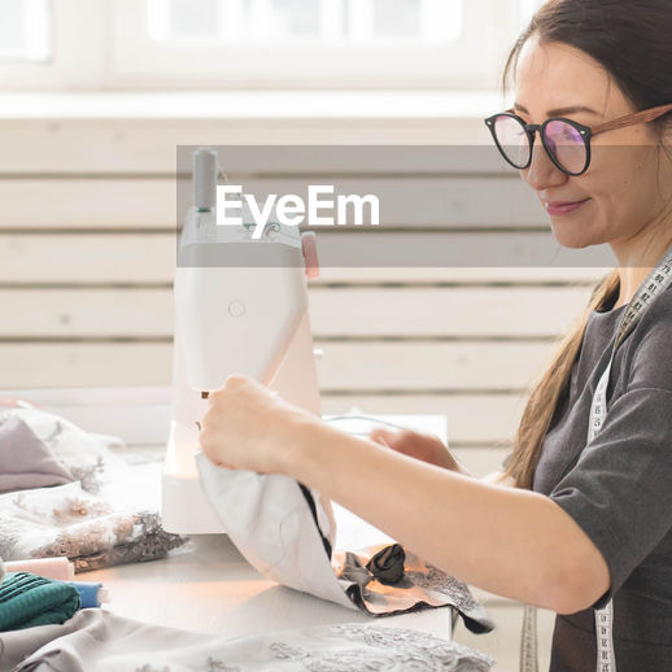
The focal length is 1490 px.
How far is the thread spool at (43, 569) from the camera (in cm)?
139.8
